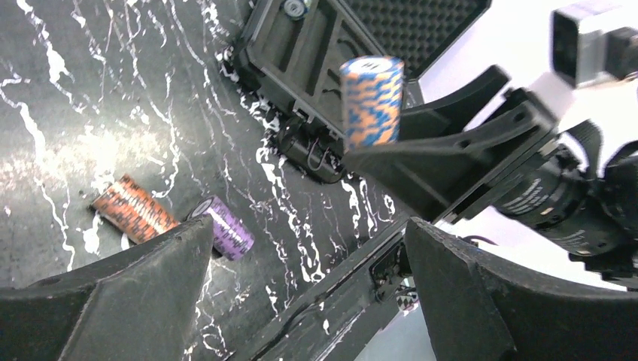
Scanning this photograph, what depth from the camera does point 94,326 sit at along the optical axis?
69mm

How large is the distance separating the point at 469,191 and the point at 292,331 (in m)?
0.333

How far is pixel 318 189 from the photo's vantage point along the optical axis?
0.511 meters

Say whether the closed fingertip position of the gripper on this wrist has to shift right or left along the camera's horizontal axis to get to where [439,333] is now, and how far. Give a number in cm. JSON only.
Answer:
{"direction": "right", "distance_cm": 4.5}

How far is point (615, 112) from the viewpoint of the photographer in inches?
23.43

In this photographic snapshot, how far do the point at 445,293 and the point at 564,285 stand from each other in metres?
0.038

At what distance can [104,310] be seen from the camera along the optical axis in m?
0.072

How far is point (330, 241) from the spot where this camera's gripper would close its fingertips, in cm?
37.6

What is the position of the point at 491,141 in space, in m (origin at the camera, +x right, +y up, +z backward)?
(0.105, 0.025, -0.190)

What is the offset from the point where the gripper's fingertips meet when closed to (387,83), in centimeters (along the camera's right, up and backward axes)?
(5.0, 8.2, -6.1)

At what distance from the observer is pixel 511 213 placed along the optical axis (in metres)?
0.239

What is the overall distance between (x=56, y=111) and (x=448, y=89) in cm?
75.1

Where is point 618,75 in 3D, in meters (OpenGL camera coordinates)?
(0.172, 0.061, -0.181)

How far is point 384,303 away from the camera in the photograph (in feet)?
1.961

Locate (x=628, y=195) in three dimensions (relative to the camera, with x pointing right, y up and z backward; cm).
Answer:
(19.4, -0.7, -19.8)

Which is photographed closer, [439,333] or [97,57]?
[439,333]

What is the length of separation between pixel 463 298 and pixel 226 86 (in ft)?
1.278

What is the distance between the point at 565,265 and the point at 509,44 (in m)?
0.506

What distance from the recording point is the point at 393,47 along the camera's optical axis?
0.613 meters

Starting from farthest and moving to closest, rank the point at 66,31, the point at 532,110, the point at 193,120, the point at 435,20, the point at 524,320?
1. the point at 435,20
2. the point at 193,120
3. the point at 66,31
4. the point at 532,110
5. the point at 524,320

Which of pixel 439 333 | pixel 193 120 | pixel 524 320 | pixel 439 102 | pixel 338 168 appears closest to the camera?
pixel 524 320

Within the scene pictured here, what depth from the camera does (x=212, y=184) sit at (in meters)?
0.387

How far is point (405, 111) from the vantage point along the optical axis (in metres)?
0.260

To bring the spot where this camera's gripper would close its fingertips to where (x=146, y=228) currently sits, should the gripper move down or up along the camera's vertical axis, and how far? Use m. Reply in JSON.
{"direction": "down", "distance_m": 0.023}

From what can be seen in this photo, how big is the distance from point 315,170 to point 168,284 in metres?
0.381

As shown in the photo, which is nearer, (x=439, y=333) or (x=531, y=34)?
(x=439, y=333)

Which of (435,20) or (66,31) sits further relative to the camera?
(435,20)
